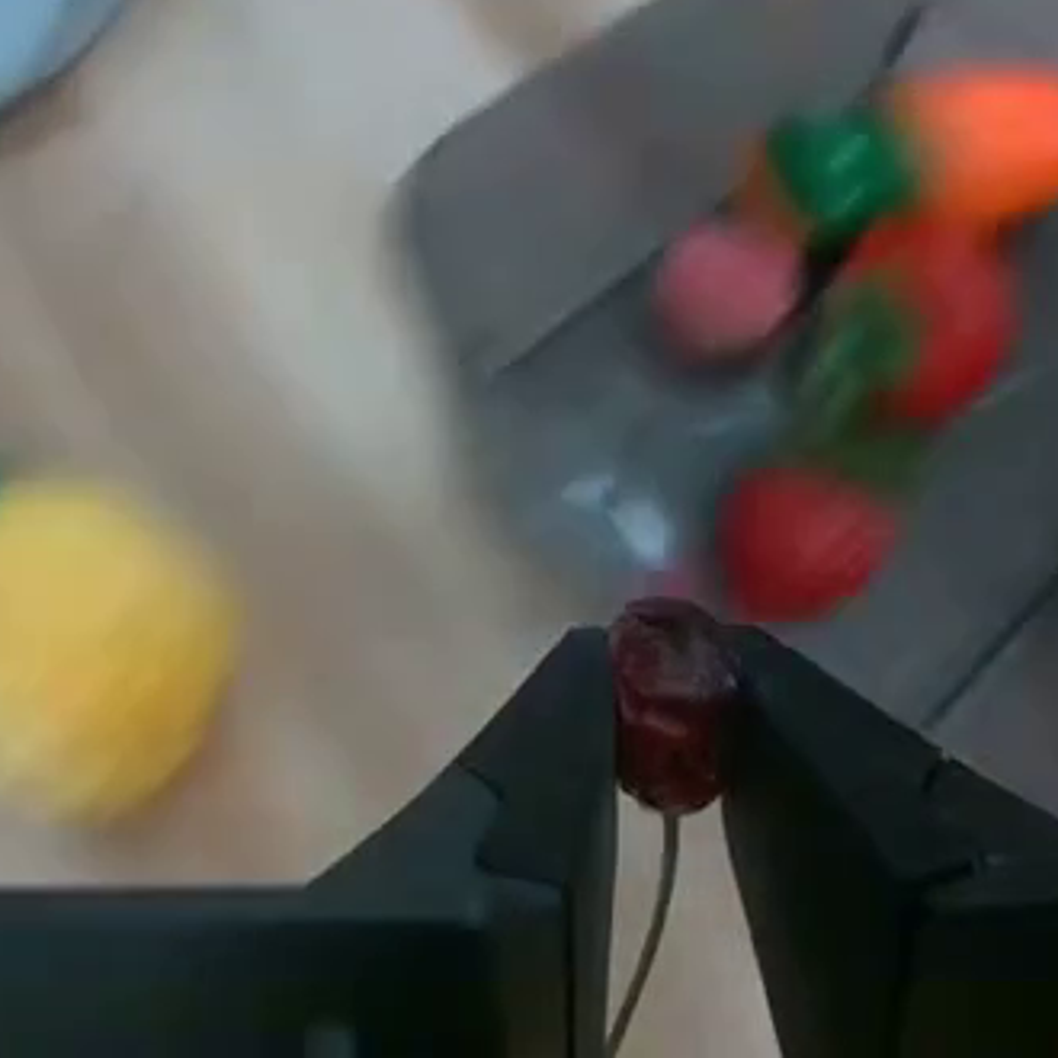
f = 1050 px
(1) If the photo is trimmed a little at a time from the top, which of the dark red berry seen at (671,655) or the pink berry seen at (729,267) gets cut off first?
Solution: the pink berry
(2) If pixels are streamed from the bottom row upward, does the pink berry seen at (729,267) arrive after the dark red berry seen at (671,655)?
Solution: yes
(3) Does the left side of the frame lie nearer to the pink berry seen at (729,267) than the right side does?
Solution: no
